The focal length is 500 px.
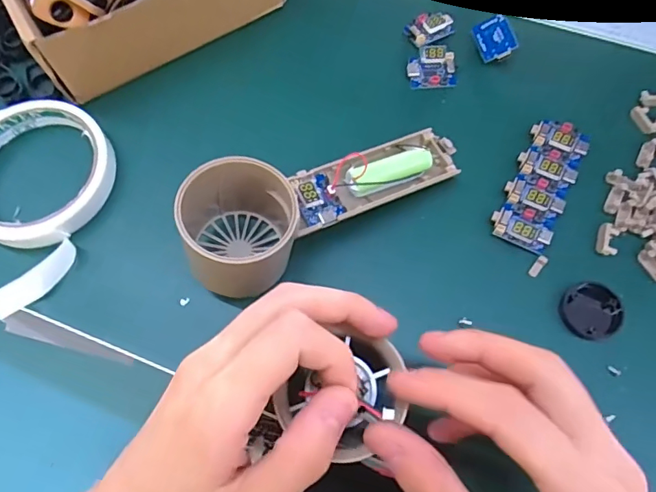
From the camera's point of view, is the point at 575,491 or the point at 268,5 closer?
the point at 575,491

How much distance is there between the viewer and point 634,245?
0.285m

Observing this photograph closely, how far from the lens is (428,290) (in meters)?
0.286

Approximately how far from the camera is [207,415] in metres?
0.176

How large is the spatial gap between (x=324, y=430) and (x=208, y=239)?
0.468ft

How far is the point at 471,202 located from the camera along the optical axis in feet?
0.962

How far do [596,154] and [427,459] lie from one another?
8.48 inches

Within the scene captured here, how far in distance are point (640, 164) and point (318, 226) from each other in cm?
19.6

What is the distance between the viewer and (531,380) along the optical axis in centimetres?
19.2

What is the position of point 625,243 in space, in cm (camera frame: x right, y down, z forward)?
(16.8, -0.1, 28.6)

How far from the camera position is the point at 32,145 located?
0.326 metres

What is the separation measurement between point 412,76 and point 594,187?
13.0cm

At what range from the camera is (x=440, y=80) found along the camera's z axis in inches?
12.86

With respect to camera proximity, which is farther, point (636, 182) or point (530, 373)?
point (636, 182)

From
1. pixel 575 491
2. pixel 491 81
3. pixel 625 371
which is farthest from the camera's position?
pixel 491 81

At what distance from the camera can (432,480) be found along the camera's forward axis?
187mm

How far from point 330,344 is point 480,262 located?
12.9 cm

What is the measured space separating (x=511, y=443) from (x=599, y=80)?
9.84 inches

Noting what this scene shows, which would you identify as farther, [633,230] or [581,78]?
[581,78]

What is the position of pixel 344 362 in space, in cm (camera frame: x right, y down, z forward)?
(0.6, 4.5, 19.7)

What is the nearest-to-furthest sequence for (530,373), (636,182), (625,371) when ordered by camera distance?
1. (530,373)
2. (625,371)
3. (636,182)

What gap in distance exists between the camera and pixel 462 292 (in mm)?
282

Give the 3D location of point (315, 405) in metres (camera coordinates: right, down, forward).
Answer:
(-0.005, 0.060, 0.189)
